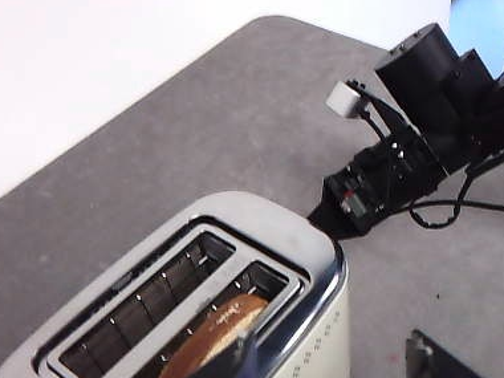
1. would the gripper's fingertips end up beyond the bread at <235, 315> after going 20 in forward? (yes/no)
yes
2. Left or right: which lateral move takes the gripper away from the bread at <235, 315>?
right
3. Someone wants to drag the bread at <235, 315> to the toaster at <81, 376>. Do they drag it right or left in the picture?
left
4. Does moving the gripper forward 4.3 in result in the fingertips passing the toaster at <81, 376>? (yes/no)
no
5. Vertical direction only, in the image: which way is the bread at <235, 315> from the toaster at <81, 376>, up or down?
up
